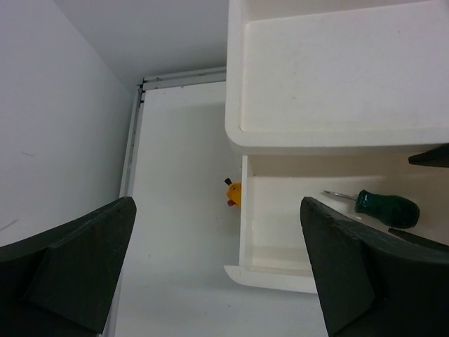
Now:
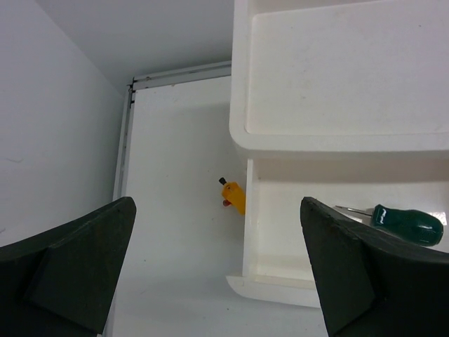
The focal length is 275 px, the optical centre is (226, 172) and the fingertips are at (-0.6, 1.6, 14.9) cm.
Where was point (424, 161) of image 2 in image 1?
[406, 153]
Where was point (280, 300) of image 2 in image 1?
[275, 287]
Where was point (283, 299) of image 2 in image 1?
[278, 285]
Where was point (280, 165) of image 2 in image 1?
[274, 161]
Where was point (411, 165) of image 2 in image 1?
[394, 156]
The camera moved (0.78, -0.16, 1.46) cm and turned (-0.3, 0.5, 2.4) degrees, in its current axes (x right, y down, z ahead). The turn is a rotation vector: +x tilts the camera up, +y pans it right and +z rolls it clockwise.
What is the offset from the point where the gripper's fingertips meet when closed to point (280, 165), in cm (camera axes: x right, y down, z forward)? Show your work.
In image 1: (274, 161)
Lens distortion: small
Without the rotation = (274, 161) rotated by (0.3, -0.5, -2.4) degrees = (271, 158)
Disparity in x = 271 − 280 = -9 px, too small to triangulate
Depth by eye ≈ 32.5 cm
Right of the camera = (x − centre x) × depth ÷ focal length = (280 − 226) × 32.5 ÷ 275 = 6.4 cm
Down from the camera = (y − centre y) × depth ÷ focal length = (165 − 172) × 32.5 ÷ 275 = -0.8 cm
Offset = (right, down, depth) − fingertips = (6.4, -0.8, 32.5) − (-0.6, 1.6, 14.9) = (7.0, -2.4, 17.6) cm
Between the fingers? no
